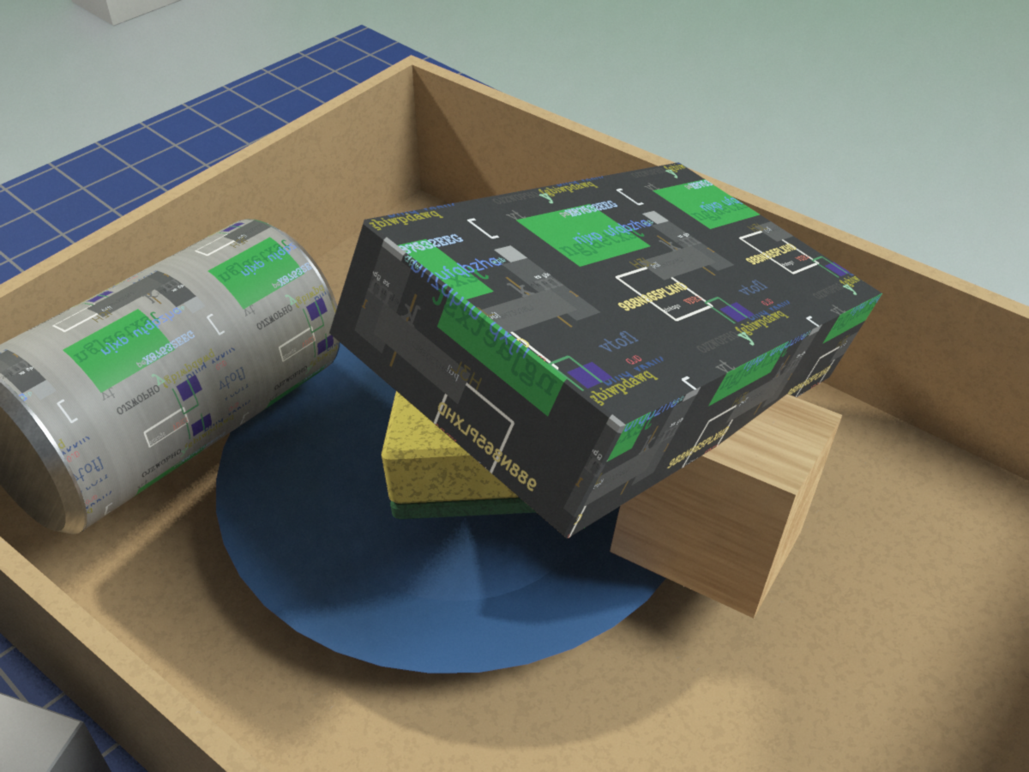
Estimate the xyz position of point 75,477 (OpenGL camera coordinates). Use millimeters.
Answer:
(-137, -28, -336)

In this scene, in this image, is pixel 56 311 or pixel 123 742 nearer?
pixel 123 742

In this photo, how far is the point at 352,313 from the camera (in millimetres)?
301

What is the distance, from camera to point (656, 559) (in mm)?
357

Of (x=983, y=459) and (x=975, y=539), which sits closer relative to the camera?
(x=975, y=539)

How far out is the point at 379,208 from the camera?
0.551 metres

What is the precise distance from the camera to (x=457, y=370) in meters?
0.282

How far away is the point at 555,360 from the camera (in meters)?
0.266

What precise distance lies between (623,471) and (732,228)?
14.0cm

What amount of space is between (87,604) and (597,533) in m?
0.186

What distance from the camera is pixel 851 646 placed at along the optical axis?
0.375 meters

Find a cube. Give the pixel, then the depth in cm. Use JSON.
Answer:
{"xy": [732, 507], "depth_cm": 33.2}

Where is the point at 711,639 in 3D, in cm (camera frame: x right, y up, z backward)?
(6.9, -8.8, -37.7)

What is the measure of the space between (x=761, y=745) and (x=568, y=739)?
0.063 m

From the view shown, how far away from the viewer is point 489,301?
0.278 meters

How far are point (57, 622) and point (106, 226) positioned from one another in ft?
0.605

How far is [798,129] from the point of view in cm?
218.6

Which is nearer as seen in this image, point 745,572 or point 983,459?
point 745,572
